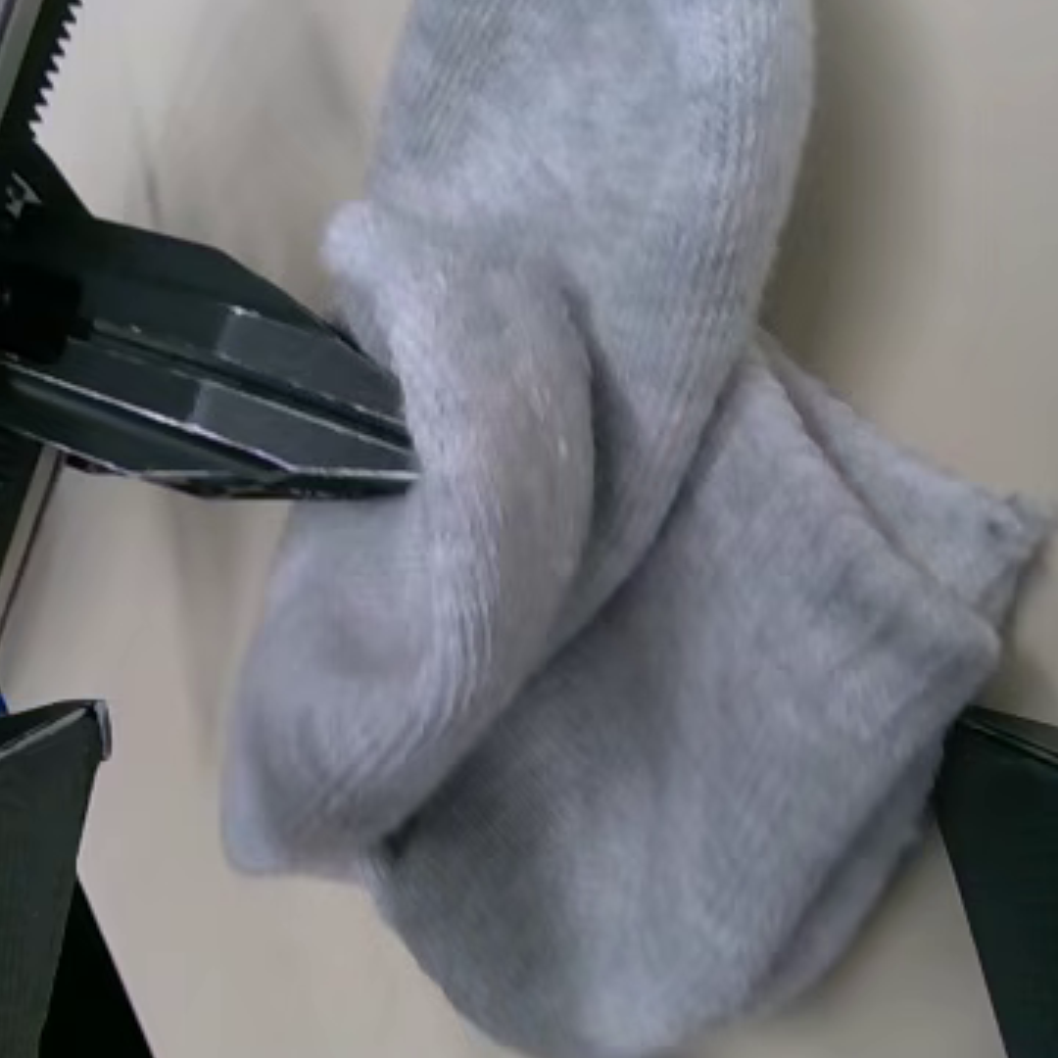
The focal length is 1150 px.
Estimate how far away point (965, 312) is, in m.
0.102
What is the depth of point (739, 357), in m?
0.104
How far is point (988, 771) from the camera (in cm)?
8.8
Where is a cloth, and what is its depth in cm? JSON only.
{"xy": [606, 697], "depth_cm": 11.2}
